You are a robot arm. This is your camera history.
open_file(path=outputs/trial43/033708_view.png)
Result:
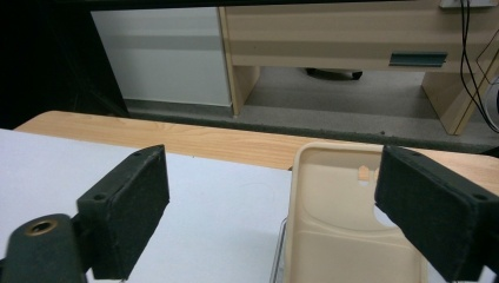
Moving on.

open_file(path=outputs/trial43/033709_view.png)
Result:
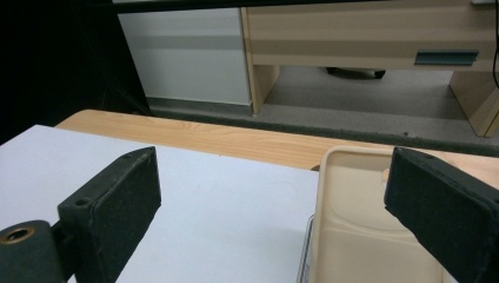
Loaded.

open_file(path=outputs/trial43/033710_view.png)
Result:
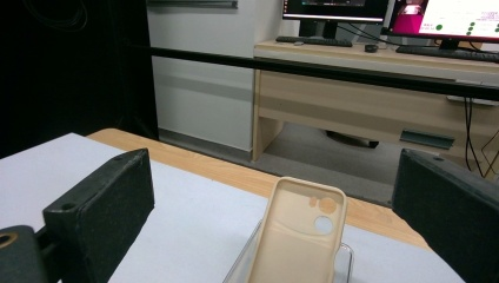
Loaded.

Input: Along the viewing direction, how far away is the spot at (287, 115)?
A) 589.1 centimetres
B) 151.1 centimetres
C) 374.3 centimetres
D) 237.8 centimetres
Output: B)
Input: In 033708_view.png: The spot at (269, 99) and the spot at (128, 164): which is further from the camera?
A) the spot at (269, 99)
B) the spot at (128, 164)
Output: A)
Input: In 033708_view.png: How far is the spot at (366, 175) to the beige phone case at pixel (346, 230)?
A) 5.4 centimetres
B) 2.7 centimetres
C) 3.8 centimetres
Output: C)
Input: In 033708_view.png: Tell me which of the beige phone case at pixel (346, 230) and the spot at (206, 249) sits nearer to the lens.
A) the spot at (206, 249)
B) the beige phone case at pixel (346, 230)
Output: B)
